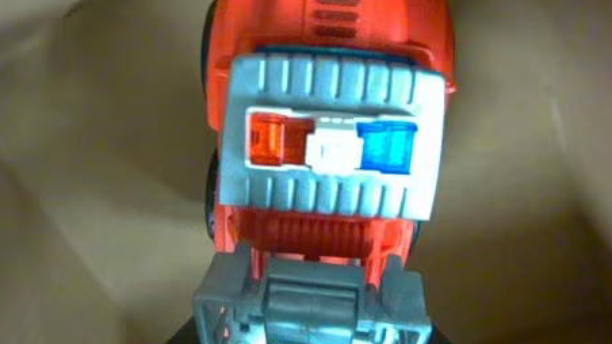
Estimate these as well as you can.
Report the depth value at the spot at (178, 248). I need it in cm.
17.0 cm
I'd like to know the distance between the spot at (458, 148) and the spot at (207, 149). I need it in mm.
87 mm
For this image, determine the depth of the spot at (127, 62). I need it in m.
0.141 m
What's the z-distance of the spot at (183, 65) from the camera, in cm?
14.1 cm
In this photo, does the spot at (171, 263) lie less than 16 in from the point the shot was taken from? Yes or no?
Yes
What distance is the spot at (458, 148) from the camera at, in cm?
15.4 cm
